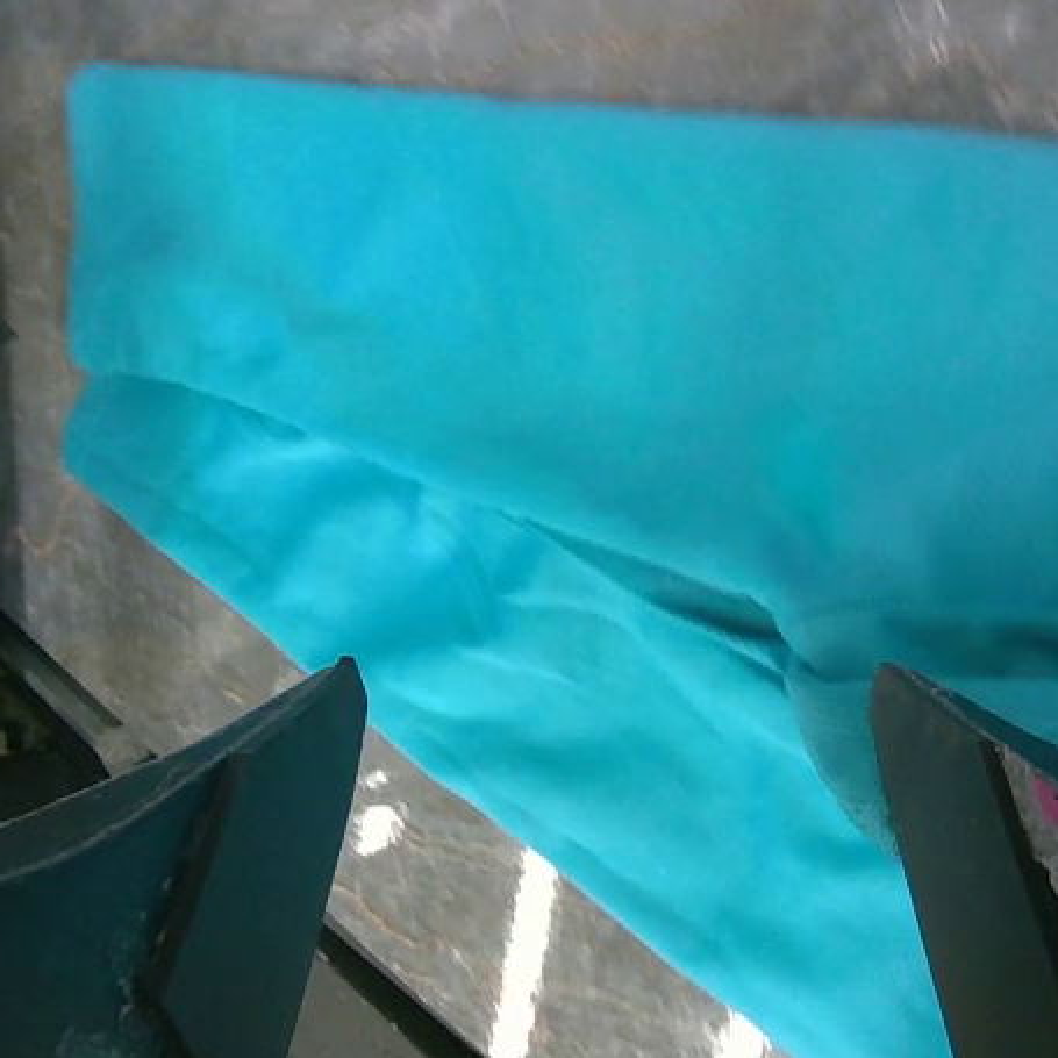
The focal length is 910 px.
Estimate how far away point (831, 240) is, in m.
0.199
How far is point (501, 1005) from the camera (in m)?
0.313
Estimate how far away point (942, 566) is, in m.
0.179
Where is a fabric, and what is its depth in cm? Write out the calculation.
Location: (628, 429)
Opposite edges: (684, 971), (750, 120)
Size in pixels = √((750 - 684)² + (971 - 120)²) = 854 px
Real size ≈ 21.5 cm
Depth = focal length × real size / size in pixels = 910 × 21.5 / 854 = 22.9 cm
